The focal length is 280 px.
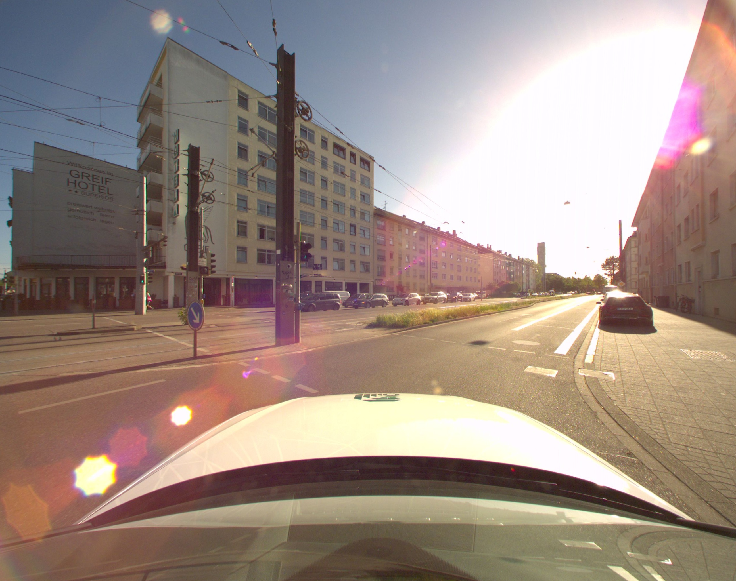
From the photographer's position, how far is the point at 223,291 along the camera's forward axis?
30728 mm

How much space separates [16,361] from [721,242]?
25.9m

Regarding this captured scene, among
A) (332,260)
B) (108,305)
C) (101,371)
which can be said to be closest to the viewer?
(101,371)

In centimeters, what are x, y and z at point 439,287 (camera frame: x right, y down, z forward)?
(1573, -30, 6505)

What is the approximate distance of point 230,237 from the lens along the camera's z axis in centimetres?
2912

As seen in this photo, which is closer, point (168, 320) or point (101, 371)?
point (101, 371)

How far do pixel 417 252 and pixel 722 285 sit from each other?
152ft

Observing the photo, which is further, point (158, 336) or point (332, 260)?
point (332, 260)

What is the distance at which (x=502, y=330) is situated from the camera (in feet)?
35.1

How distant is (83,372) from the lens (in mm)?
4847

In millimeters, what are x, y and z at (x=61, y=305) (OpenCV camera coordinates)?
(-27017, 1444, 23900)

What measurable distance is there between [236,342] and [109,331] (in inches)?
241

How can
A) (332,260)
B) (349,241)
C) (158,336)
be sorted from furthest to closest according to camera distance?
1. (349,241)
2. (332,260)
3. (158,336)

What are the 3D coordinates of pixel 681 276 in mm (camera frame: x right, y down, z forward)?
(24454, -942, 21857)

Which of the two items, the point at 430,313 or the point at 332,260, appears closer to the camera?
the point at 430,313

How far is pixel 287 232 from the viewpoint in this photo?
7.70 m

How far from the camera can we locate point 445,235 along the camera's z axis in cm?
6743

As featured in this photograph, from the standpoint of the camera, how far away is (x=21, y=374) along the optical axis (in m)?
4.76

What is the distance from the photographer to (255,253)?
102 feet

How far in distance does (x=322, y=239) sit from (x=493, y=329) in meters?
31.4

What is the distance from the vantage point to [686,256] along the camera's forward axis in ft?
64.5

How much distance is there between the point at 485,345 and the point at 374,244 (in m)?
41.2

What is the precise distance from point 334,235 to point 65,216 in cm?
2854
